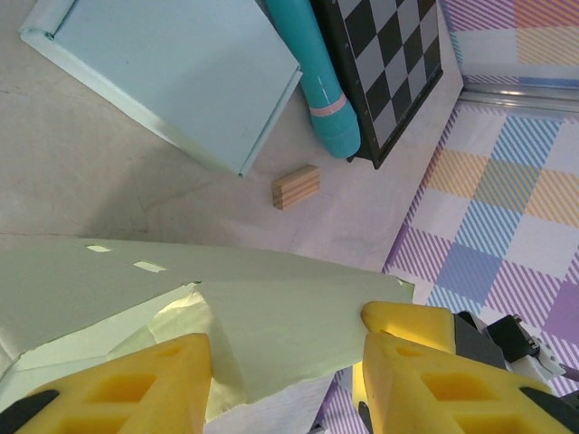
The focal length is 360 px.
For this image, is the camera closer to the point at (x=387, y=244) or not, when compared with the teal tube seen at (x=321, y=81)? No
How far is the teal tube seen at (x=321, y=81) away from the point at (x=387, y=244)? Approx. 38.9 cm
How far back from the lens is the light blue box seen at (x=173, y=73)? Approx. 21.0 cm
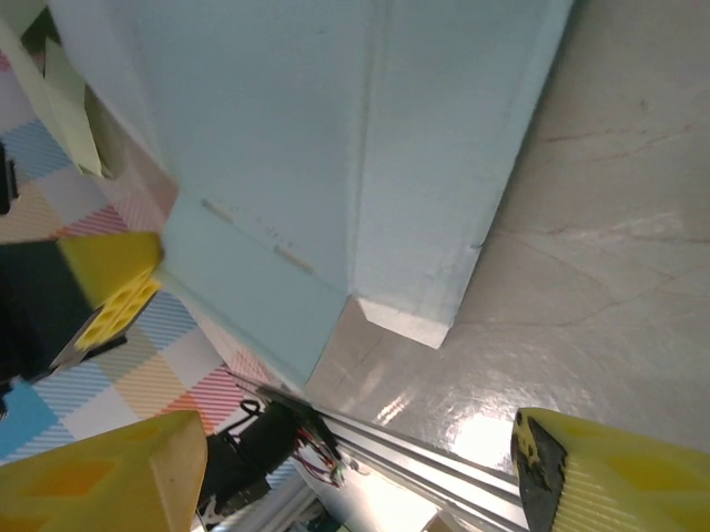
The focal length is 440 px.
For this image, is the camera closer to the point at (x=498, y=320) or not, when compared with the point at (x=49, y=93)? Yes
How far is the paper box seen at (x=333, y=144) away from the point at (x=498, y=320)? Approx. 8.9 cm
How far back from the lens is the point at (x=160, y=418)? Approx. 8.6 cm
